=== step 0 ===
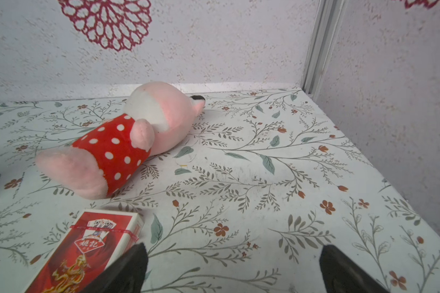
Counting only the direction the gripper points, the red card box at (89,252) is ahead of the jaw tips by 44 millimetres.
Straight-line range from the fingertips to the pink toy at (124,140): 181 millimetres.
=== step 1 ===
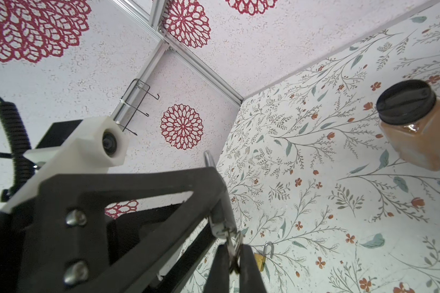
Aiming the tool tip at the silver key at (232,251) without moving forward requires 1 millimetre to the left and 7 millimetres up.
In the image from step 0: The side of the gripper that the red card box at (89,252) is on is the left.
